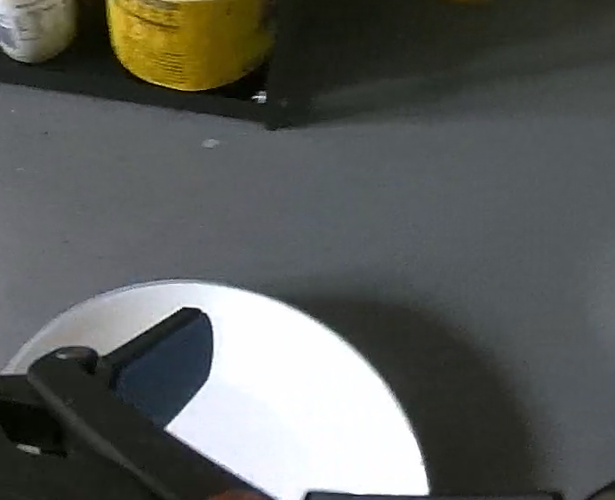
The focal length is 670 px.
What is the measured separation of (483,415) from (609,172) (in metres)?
0.19

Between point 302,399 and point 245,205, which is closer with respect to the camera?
point 302,399

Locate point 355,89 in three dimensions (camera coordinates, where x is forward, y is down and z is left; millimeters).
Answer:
(407, -100, -29)

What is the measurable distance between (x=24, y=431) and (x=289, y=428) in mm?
241

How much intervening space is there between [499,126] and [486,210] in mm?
62

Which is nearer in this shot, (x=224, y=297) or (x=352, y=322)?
(x=224, y=297)

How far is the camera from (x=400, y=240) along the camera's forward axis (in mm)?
378

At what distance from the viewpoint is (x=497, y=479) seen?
0.34 m

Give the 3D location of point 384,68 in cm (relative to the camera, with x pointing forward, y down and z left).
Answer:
(41.5, -11.6, -4.8)

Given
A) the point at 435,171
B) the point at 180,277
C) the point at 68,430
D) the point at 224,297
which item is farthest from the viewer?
the point at 435,171

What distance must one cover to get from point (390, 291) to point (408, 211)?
0.164 ft

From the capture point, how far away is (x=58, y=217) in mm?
356

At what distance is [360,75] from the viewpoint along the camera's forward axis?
411mm

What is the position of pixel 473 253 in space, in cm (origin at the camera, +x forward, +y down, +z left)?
(38.0, 0.3, -9.6)

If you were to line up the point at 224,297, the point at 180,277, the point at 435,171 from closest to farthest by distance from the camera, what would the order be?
the point at 224,297
the point at 180,277
the point at 435,171

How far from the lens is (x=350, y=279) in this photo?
36.7 cm

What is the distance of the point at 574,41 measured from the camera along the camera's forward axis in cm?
44.8

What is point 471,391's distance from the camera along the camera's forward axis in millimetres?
352

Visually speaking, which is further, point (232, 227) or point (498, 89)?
point (498, 89)

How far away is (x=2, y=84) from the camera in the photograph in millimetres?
378

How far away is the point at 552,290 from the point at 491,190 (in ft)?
0.23

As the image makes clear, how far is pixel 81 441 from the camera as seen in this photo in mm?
81

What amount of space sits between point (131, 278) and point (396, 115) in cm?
18.8
